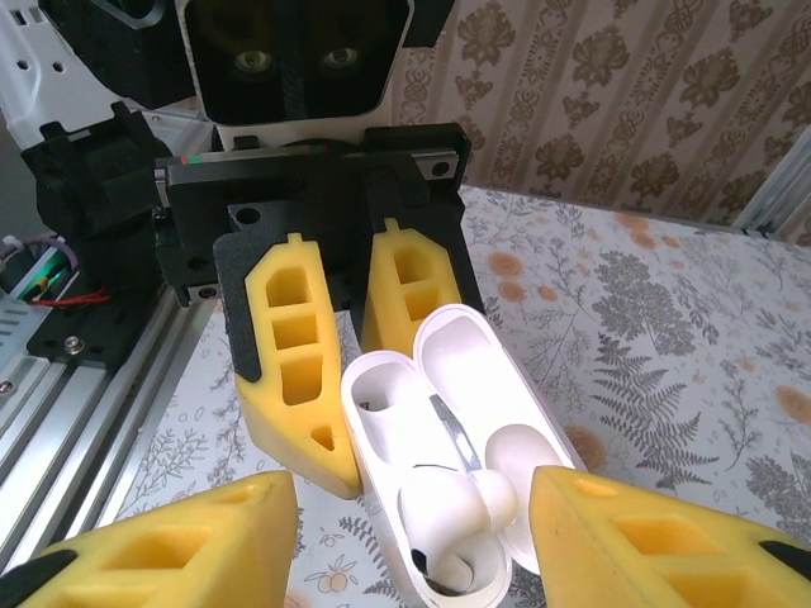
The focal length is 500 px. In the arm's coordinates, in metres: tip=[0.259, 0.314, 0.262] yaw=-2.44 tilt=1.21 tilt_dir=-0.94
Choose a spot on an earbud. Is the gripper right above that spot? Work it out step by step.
Earbud: pixel (463, 513)
Where the gripper would land: (415, 492)
Gap right in the picture: about 0.008 m
Gap up in the picture: about -0.004 m
Picture right, in the arm's axes = (cos(yaw), sin(yaw)) = (cos(-2.44), sin(-2.44)) = (-0.764, -0.645)
Picture up, in the arm's axes = (-sin(yaw), cos(yaw)) = (0.645, -0.764)
Move = gap right * picture right + gap up * picture up = 0.008 * (-0.764, -0.645) + (-0.004) * (0.645, -0.764) = (-0.009, -0.002) m
Target = tip + move = (0.259, 0.314) + (-0.009, -0.002) = (0.250, 0.312) m
Length of the move = sqrt((-0.009)^2 + (-0.002)^2) = 0.009 m
Lined up (within 0.02 m)? 0.009 < 0.02, so yes
